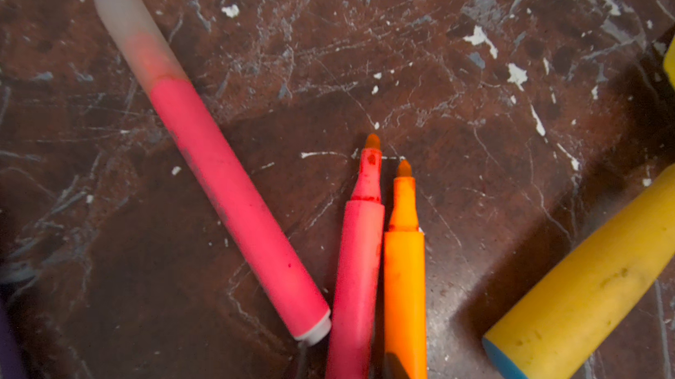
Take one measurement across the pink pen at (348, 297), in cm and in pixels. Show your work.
Actual span: about 1.5 cm
Opposite edges: (334, 296), (376, 300)
Span in the image = sqrt((376 - 334)^2 + (300 - 296)^2) = 42 px
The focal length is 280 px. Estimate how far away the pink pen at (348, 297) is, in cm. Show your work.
Depth = focal length * actual span / span in the image = 280 * 1.5 / 42 = 10.0 cm
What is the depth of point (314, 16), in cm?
11.6
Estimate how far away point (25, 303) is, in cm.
9.4
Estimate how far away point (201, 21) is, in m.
0.11
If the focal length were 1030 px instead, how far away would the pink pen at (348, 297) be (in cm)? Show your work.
Depth = focal length * actual span / span in the image = 1030 * 1.5 / 42 = 36.8 cm
